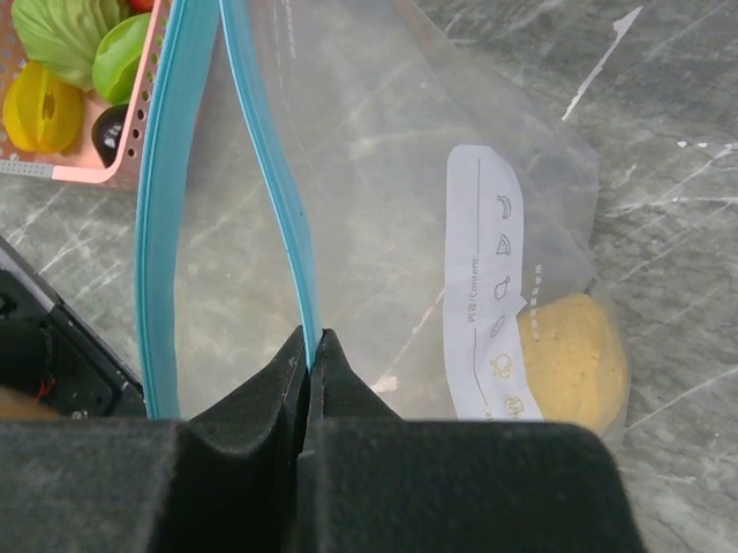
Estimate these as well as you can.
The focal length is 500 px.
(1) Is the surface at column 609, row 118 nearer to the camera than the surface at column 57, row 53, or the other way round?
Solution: surface at column 609, row 118
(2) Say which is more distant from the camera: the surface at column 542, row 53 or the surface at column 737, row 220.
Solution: surface at column 542, row 53
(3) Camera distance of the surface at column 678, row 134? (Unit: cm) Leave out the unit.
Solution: 32.1
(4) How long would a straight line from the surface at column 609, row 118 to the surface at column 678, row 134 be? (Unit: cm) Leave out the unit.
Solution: 4.1
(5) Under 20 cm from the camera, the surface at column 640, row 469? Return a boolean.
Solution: false
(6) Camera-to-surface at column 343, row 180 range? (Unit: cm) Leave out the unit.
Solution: 37.3
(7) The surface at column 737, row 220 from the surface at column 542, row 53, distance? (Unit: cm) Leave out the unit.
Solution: 16.2
